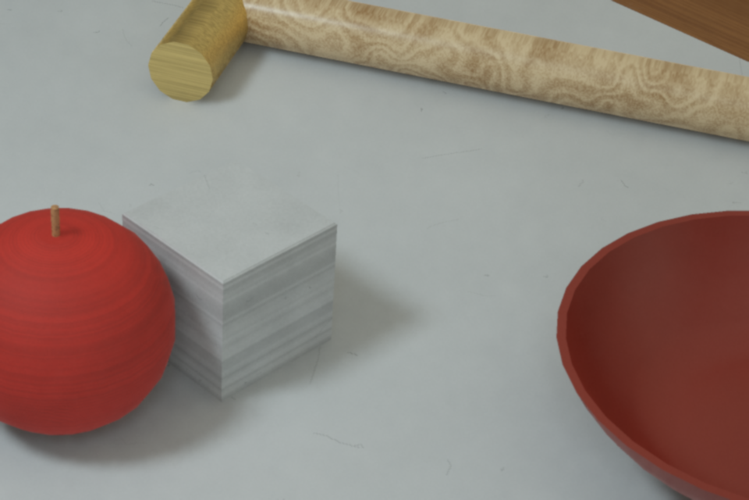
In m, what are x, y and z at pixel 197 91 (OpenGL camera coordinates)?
(-0.070, 0.062, -0.791)

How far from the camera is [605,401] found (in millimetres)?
634

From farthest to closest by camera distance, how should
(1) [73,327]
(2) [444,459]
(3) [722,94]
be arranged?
(3) [722,94] > (2) [444,459] > (1) [73,327]

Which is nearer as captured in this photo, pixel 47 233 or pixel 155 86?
pixel 47 233

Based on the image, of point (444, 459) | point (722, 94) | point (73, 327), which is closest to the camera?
point (73, 327)

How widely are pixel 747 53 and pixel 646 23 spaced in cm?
129.1

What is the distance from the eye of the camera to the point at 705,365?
2.209 ft

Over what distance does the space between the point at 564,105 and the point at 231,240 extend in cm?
21.7

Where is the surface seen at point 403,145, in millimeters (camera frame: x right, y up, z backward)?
(11, 40, -779)

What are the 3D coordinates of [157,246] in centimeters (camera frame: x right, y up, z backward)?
(-6.9, 0.1, -64.0)

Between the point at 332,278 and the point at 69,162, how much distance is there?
14.5 cm

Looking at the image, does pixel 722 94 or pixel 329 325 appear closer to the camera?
pixel 329 325

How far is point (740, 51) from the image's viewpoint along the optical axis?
2.13 meters

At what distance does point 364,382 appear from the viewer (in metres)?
0.66

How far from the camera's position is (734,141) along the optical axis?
79.5 centimetres

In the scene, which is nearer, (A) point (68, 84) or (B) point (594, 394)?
(B) point (594, 394)

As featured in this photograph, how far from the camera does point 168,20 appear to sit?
2.777 ft

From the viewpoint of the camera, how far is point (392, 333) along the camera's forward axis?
684mm

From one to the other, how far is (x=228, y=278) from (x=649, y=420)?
0.14 meters

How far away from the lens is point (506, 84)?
801 mm

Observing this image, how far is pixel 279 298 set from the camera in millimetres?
646

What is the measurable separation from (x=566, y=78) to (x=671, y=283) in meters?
0.14

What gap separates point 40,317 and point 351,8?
0.869ft
